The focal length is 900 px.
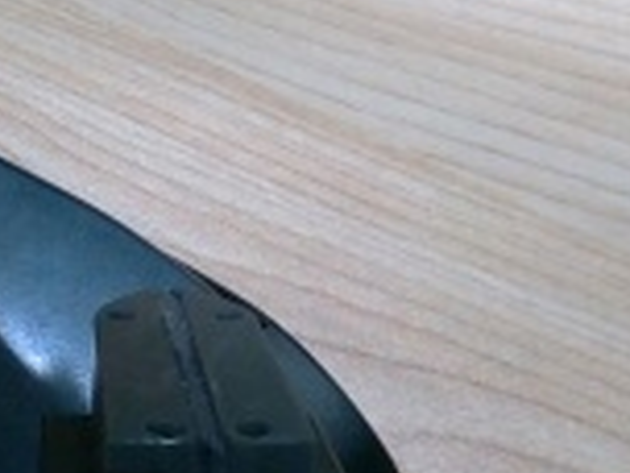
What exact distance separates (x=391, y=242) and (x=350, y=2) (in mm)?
55

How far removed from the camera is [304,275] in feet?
0.467

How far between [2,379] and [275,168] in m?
0.061

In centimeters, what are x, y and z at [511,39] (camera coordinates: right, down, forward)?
(3.2, -3.4, 17.1)

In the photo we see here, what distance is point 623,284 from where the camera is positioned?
14.2 cm

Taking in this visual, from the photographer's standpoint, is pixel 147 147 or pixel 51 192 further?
pixel 147 147

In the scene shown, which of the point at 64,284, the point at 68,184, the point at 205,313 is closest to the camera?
the point at 205,313

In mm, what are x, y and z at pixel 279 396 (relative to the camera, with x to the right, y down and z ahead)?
(-3, 12, 70)

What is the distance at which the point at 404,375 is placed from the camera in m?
0.133

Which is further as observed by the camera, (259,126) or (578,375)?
(259,126)

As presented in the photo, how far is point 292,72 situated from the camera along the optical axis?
16.7cm

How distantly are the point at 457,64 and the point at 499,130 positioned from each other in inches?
0.64

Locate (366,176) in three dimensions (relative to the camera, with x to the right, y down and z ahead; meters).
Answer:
(0.008, -0.010, 0.154)

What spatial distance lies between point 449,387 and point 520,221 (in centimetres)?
3.1

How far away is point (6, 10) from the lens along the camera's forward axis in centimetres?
17.9

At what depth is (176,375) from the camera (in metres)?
0.071

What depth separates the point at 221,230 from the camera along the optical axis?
5.80 inches

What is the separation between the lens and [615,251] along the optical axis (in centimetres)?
14.6

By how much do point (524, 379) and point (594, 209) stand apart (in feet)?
0.104

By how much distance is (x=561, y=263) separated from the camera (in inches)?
5.68

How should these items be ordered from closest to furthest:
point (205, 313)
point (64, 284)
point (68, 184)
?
point (205, 313), point (64, 284), point (68, 184)

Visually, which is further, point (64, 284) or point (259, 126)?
point (259, 126)

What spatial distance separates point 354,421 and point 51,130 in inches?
3.33
